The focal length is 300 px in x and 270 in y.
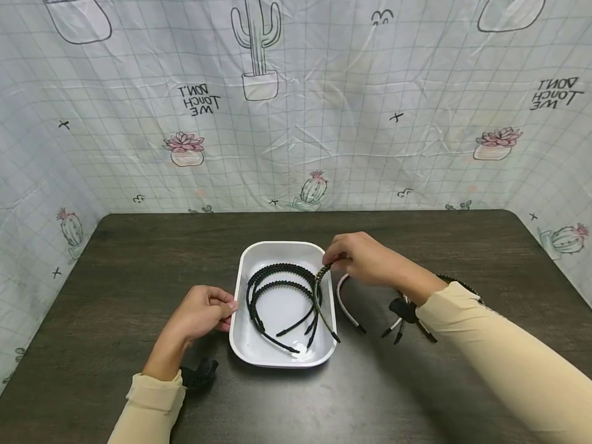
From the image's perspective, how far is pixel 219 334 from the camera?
1.704 feet

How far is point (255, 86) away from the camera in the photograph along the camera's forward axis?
49.2 centimetres

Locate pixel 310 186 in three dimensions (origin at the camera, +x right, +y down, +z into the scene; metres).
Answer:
(0.032, -0.089, 0.673)

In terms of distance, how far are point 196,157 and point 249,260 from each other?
257 mm

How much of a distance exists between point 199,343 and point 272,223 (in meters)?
0.319

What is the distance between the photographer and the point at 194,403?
0.443 m

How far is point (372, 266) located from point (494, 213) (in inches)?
20.83

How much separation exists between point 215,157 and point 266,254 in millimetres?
245

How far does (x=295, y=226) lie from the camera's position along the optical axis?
0.679 meters

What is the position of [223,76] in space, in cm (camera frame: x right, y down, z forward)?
(-11.7, -26.0, 47.3)

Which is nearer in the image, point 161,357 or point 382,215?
point 161,357

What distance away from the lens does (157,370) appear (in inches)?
14.30

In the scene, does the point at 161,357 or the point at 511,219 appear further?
the point at 511,219

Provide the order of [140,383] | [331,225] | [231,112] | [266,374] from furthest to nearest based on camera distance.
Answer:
[331,225]
[231,112]
[266,374]
[140,383]

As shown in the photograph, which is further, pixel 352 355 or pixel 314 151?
pixel 314 151

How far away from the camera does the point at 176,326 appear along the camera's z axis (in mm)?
391

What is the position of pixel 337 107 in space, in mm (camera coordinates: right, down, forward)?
(75, -230, 544)

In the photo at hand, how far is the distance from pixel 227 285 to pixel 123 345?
0.205 meters

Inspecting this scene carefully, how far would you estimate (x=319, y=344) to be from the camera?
0.501 m

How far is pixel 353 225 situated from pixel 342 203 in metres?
0.066

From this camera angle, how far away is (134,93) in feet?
1.596

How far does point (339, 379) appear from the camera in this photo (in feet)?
1.542

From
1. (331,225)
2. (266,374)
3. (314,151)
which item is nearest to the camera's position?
(266,374)
